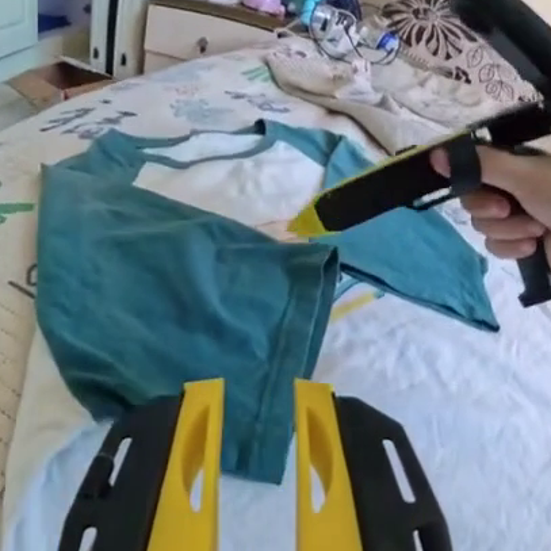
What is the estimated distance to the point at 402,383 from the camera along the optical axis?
26.3 centimetres

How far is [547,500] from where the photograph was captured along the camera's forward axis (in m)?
0.219

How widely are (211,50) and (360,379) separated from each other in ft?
4.307

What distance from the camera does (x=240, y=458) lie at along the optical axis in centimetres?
18.9

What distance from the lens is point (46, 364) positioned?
0.642 ft

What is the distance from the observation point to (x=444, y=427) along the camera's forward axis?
0.803ft

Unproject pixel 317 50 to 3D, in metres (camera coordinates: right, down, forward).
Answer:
(0.120, -0.648, 1.014)

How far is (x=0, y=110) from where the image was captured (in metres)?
1.372

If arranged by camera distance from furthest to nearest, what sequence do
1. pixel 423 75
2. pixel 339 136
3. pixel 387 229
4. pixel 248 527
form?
pixel 423 75
pixel 339 136
pixel 387 229
pixel 248 527

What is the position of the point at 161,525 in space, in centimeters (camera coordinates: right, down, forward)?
(-2.3, 4.9, 6.2)

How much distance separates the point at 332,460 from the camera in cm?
8.2

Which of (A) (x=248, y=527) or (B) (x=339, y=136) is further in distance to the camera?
(B) (x=339, y=136)

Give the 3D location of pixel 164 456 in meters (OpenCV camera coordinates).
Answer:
(-0.027, 0.042, 0.081)

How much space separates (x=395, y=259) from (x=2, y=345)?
0.344 meters

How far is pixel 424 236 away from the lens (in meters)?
0.425

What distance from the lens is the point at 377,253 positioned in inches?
14.53

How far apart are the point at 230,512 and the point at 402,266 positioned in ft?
0.925

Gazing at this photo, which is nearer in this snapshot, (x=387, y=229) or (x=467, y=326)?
(x=467, y=326)

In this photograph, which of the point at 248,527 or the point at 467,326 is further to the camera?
the point at 467,326

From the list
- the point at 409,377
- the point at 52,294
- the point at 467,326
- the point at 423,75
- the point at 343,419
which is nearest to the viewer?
the point at 343,419

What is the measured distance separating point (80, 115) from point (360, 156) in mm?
378

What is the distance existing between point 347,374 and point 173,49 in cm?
142.2

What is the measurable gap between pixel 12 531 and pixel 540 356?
0.464 metres
